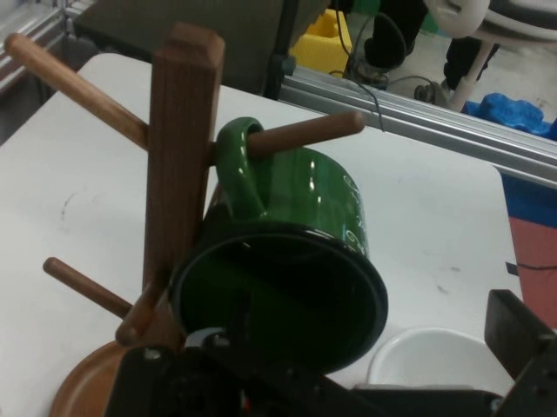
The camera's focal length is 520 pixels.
> How much distance separates the camera from point (192, 144), in cm?
I'd estimate 20.0 centimeters.
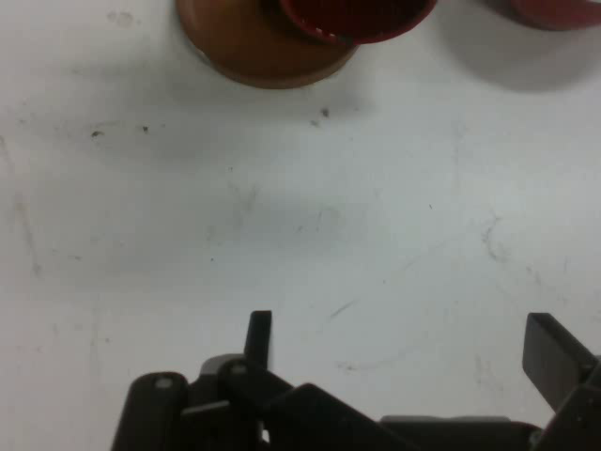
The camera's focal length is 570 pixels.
> How much distance separates the camera from point (122, 357), in cm?
I'd estimate 37.2 centimeters.
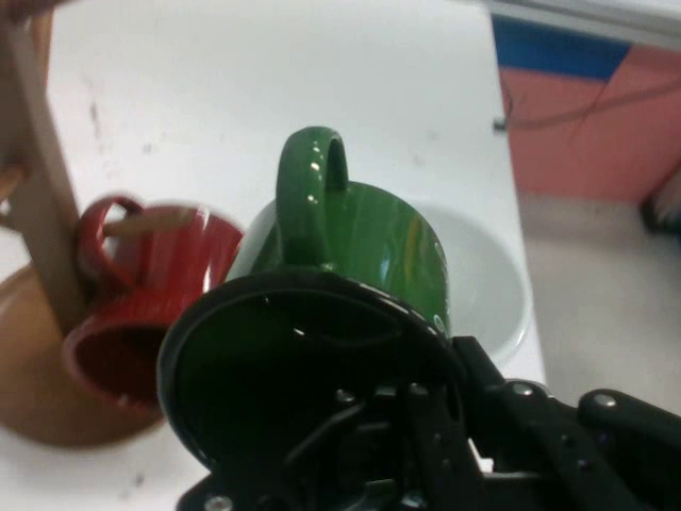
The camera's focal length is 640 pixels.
> How much distance separates the camera from point (77, 105), in cm?
I'd estimate 56.0 centimeters.
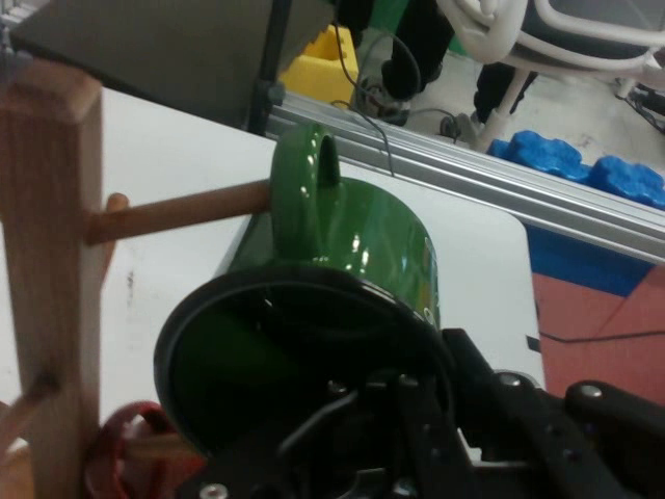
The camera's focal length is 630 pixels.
> How much distance separates the camera from point (162, 21), in cm?
I'd estimate 92.4 centimeters.
